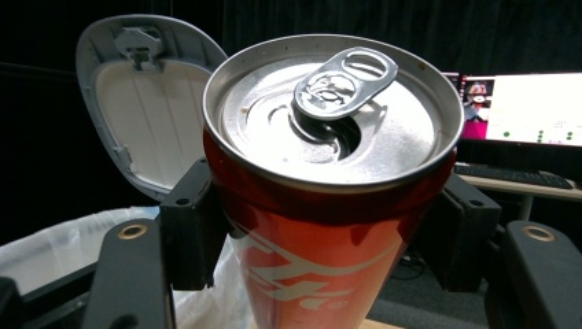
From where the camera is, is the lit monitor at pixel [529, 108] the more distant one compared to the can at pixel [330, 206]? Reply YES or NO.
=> YES
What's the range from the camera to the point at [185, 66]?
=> Approximately 26.7 centimetres.
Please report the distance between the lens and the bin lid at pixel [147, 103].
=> That's 30.5 centimetres.
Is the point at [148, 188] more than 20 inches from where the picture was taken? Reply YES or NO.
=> NO
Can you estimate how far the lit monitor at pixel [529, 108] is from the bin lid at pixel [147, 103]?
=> approx 180.9 centimetres
